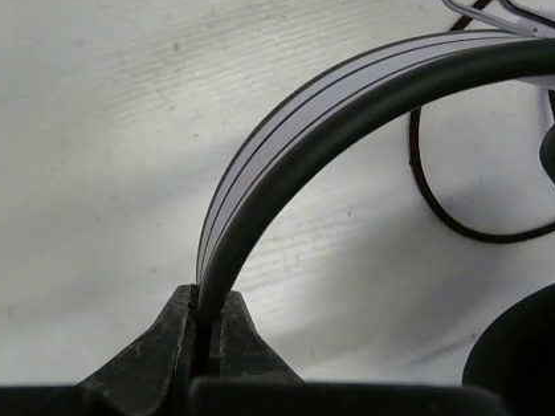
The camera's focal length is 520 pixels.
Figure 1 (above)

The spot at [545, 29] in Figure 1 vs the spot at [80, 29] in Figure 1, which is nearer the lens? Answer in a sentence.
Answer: Of the spot at [80, 29] in Figure 1 and the spot at [545, 29] in Figure 1, the one nearer the lens is the spot at [545, 29] in Figure 1.
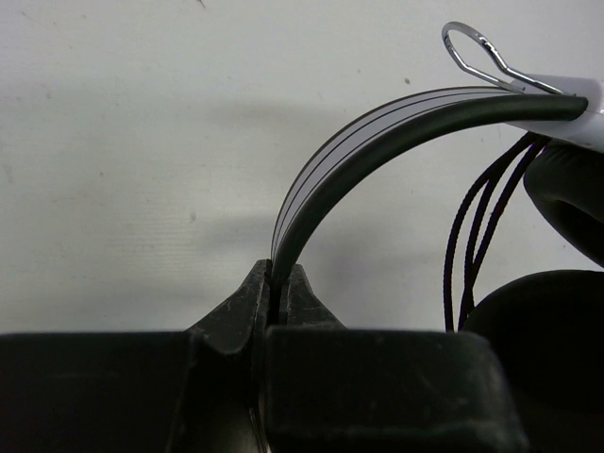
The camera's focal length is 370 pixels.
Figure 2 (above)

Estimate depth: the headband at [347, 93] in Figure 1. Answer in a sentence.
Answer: From the lens, the headband at [347, 93] in Figure 1 is about 0.116 m away.
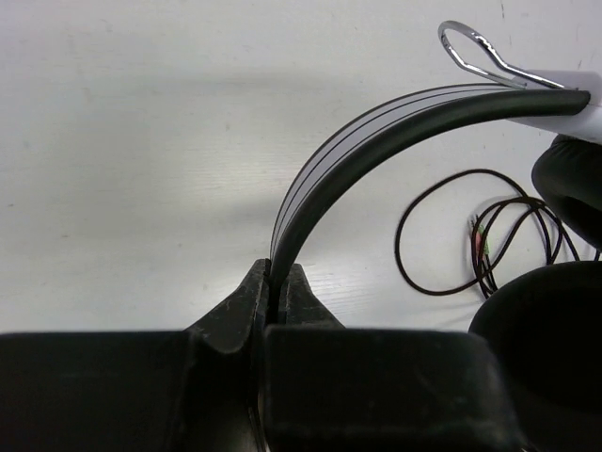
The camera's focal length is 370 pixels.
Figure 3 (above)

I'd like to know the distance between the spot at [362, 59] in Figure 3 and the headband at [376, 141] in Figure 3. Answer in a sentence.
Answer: As the crow flies, the spot at [362, 59] in Figure 3 to the headband at [376, 141] in Figure 3 is 0.318 m.
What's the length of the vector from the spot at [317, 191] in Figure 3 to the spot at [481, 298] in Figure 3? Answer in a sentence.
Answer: From the spot at [317, 191] in Figure 3 to the spot at [481, 298] in Figure 3 it is 0.391 m.
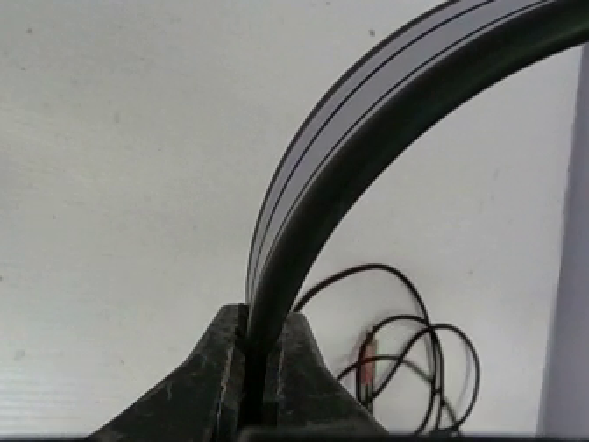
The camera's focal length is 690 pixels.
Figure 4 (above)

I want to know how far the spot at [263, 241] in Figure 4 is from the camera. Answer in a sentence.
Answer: The range from the camera to the spot at [263, 241] in Figure 4 is 0.130 m.
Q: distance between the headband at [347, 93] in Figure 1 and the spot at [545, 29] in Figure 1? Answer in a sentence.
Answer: The headband at [347, 93] in Figure 1 and the spot at [545, 29] in Figure 1 are 0.045 m apart.
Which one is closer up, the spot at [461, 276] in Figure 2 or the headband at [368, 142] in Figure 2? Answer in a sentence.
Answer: Of the spot at [461, 276] in Figure 2 and the headband at [368, 142] in Figure 2, the one in front from the camera's view is the headband at [368, 142] in Figure 2.
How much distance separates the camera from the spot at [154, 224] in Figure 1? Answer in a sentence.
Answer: The camera sees the spot at [154, 224] in Figure 1 at a depth of 0.233 m.
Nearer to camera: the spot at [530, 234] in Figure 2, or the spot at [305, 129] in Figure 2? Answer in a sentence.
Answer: Depth-wise, of the spot at [530, 234] in Figure 2 and the spot at [305, 129] in Figure 2, the nearer is the spot at [305, 129] in Figure 2.
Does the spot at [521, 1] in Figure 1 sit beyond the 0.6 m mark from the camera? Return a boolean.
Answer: false
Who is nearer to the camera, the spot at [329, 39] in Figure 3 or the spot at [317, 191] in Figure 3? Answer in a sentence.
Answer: From the camera's viewpoint, the closer of the spot at [329, 39] in Figure 3 and the spot at [317, 191] in Figure 3 is the spot at [317, 191] in Figure 3.
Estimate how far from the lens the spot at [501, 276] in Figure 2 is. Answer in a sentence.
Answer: The distance from the camera to the spot at [501, 276] in Figure 2 is 0.384 m.
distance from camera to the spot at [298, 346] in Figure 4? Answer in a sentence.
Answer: The estimated depth of the spot at [298, 346] in Figure 4 from the camera is 0.117 m.
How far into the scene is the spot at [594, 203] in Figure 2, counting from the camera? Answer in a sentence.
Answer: The camera is separated from the spot at [594, 203] in Figure 2 by 0.121 m.
